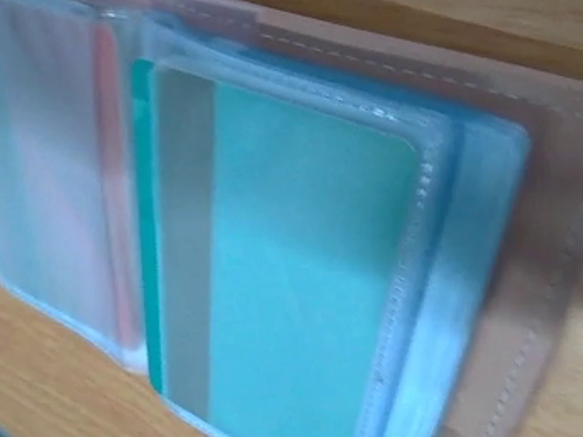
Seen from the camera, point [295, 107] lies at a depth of 10.7 cm.
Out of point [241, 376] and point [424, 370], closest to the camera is point [424, 370].
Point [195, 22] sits 12.2 cm from the camera.
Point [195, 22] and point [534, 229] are 6.8 cm apart.
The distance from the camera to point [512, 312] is 11.4 cm.
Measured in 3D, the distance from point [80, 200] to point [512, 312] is 9.8 cm.
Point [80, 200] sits 15.5 cm from the camera.
